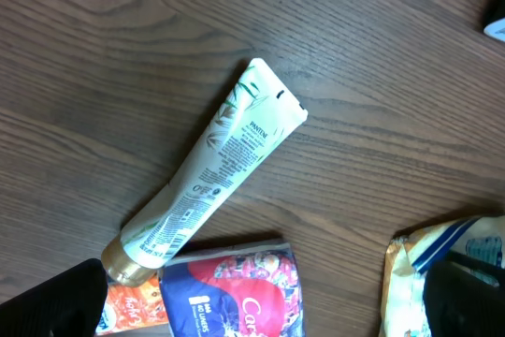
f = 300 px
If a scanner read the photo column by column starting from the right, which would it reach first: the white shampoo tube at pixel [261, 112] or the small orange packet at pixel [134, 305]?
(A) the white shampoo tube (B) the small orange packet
(A)
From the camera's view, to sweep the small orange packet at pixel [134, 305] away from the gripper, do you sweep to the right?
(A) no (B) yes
(A)
